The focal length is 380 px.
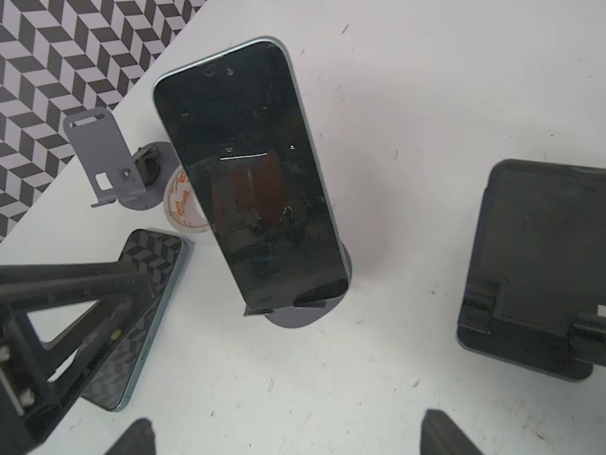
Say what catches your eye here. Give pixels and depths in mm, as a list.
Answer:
- empty black folding stand (571, 252): 178 mm
- empty grey stand (107, 158): 338 mm

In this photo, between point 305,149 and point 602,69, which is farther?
point 602,69

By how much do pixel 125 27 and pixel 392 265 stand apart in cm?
47.5

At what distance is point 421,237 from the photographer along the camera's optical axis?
0.287 meters

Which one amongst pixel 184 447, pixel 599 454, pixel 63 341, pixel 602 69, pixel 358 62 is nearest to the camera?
pixel 63 341

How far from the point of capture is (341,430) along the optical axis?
245 mm

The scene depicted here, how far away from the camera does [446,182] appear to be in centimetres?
30.0

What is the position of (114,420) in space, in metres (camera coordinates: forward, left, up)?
(0.289, 0.153, -0.146)

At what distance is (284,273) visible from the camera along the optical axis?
23.0 cm

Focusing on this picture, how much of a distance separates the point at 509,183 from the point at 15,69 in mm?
523

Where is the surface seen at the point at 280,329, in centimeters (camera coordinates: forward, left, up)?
(28.4, 1.8, -7.3)

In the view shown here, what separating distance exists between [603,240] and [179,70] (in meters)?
0.196

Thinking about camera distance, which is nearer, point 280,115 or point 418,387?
point 280,115

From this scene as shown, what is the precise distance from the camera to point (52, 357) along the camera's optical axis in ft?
0.543

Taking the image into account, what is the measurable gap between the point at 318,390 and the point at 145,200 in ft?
0.832

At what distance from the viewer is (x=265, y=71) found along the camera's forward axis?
0.166 m

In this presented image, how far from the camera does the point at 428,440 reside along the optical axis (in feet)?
0.288

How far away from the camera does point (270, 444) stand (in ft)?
0.827
